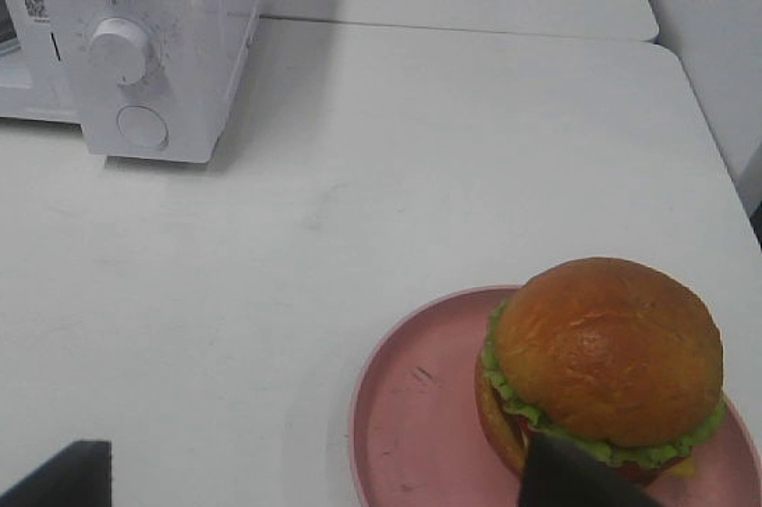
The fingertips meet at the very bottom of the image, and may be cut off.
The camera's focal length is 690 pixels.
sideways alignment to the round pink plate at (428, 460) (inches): right 2.6
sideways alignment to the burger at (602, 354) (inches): right 5.0
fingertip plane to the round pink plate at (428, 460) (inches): 8.7
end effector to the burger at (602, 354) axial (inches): 6.7
